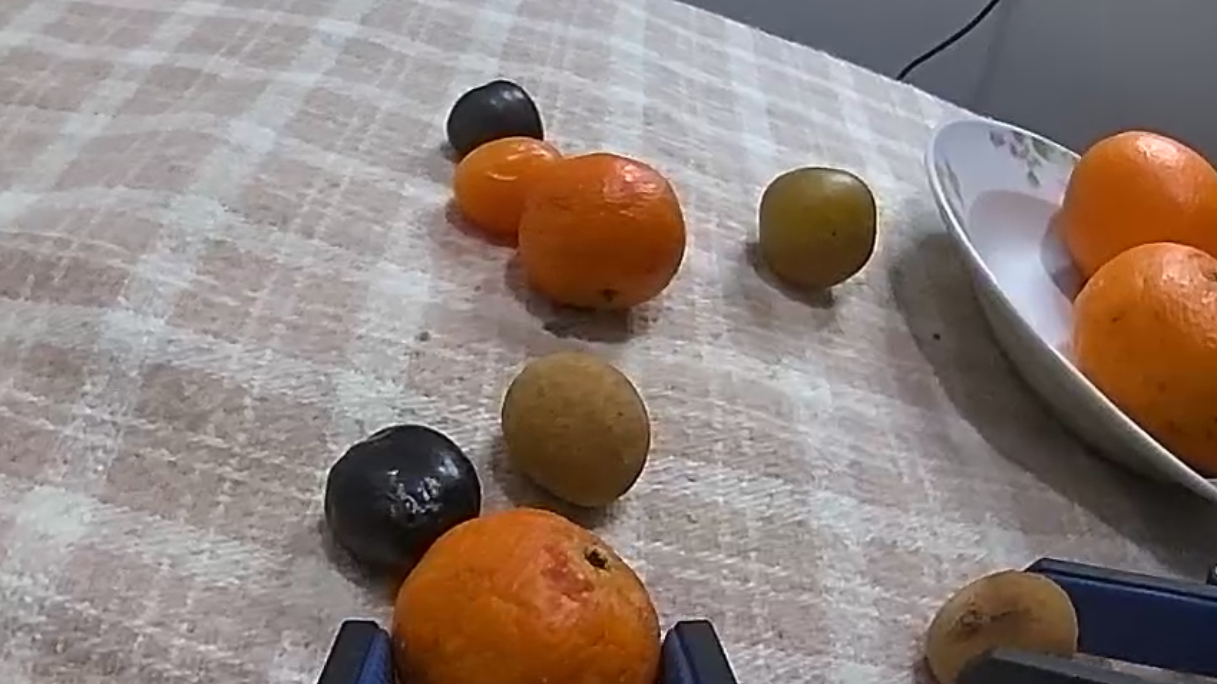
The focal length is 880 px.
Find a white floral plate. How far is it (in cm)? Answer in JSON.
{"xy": [994, 175], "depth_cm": 27.4}
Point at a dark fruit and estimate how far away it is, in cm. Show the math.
Pixel: (404, 485)
Edge pixels: (336, 540), (458, 447)
Span in pixels = √((458 − 336)² + (540 − 447)²) = 153 px
Actual span ≈ 2.5 cm
Distance = focal length × actual span / span in pixels = 880 × 2.5 / 153 = 14.4 cm
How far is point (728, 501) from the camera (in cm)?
17.1
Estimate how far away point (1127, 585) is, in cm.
14.5
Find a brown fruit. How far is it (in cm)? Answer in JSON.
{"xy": [1002, 608], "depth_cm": 14.1}
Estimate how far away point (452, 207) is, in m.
0.216
